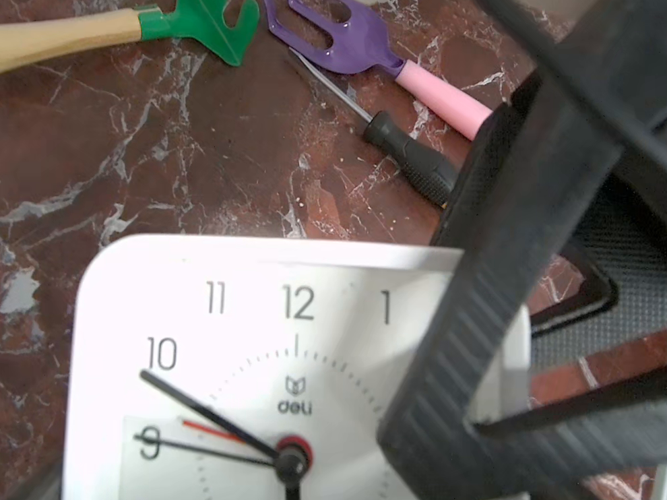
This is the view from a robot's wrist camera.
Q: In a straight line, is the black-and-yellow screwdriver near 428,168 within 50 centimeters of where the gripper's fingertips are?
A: Yes.
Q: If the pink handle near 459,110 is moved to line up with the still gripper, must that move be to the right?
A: No.
